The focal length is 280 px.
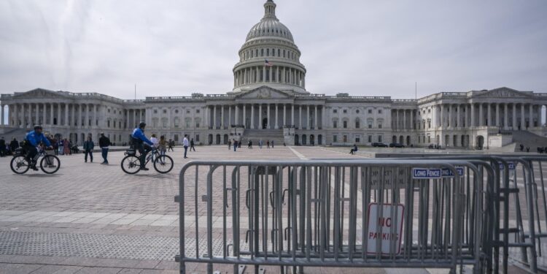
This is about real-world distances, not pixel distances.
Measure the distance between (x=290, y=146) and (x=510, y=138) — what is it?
4090cm

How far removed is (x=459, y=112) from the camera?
74375 millimetres

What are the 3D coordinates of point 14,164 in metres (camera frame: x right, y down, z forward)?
(-15.04, 1.57, 16.23)

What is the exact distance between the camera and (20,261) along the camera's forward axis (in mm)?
3932

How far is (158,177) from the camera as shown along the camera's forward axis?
11523mm

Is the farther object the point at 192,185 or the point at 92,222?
the point at 192,185

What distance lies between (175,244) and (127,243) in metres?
0.79

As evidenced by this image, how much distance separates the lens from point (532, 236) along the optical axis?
12.9ft

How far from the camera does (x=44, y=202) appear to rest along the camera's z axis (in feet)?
23.7

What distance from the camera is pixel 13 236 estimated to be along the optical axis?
488 centimetres

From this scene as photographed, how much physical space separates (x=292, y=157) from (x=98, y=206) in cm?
1778

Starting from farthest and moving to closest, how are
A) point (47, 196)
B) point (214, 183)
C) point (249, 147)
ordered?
point (249, 147) → point (214, 183) → point (47, 196)

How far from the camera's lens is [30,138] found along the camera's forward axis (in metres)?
12.2

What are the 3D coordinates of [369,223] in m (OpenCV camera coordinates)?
(1.21, 1.08, 3.53)

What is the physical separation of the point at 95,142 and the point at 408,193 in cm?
9105

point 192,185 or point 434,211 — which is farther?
point 192,185

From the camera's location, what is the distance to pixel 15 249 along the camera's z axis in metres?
4.34

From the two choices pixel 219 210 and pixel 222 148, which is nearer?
pixel 219 210

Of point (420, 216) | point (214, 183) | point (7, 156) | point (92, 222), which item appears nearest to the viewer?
point (420, 216)

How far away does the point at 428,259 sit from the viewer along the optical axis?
342 centimetres

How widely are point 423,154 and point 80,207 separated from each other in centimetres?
1568

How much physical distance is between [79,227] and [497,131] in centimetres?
7685

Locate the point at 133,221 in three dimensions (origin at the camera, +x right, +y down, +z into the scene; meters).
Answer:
(-2.86, 1.73, 5.73)
